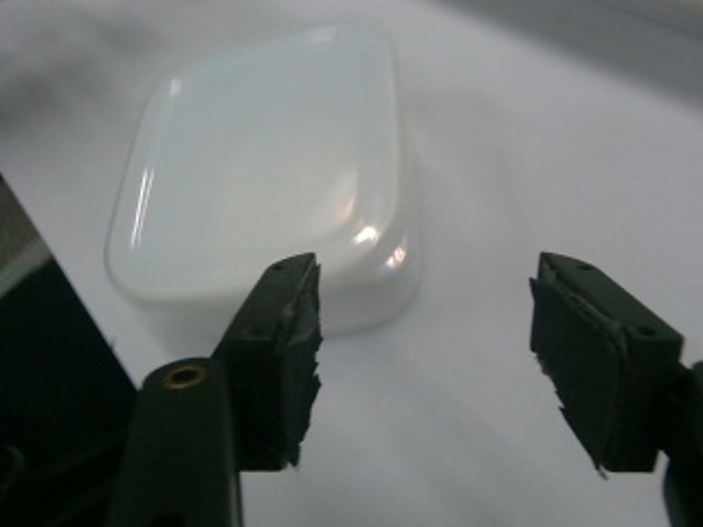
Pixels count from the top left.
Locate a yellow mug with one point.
Yellow mug not found

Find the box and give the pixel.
(264, 181)

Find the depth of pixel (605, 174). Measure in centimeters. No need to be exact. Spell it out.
Twenty centimetres

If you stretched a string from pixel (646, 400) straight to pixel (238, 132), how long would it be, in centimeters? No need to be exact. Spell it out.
Seventeen centimetres

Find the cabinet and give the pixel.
Can't see any cabinet

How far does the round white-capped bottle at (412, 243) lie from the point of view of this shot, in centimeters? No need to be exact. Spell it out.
Not in this picture

